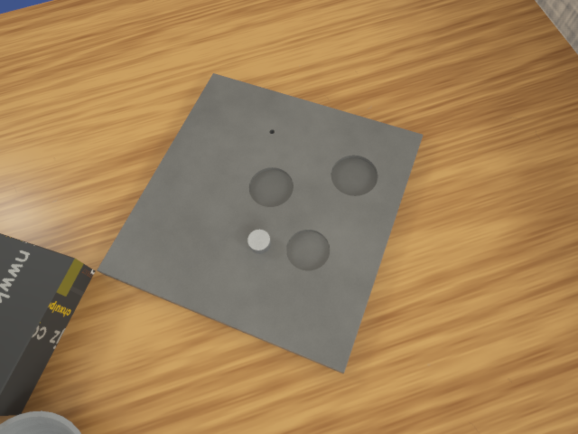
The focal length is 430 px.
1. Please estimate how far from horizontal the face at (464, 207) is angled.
0 deg.
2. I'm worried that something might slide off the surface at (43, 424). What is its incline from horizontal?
58 deg.
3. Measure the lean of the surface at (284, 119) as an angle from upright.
90 deg.
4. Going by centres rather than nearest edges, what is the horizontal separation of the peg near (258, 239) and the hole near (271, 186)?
2 inches.
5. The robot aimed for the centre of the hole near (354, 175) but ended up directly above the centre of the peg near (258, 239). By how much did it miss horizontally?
4 inches.
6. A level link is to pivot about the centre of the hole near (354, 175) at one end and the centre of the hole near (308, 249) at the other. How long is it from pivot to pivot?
3 inches.
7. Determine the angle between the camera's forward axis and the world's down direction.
24 deg.
